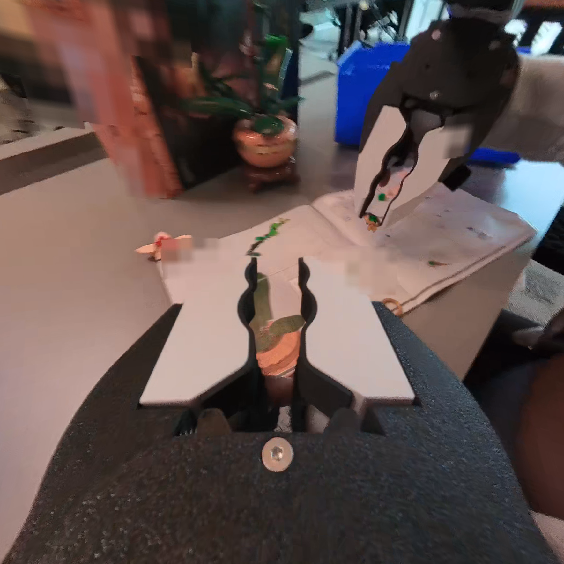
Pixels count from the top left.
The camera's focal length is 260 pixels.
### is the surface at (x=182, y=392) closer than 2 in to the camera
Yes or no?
no

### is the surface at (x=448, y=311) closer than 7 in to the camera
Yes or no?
no

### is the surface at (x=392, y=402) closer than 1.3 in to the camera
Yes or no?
no

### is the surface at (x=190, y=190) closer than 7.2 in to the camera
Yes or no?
no

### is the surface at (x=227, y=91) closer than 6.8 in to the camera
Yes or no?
no

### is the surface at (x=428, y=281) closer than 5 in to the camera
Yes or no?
no

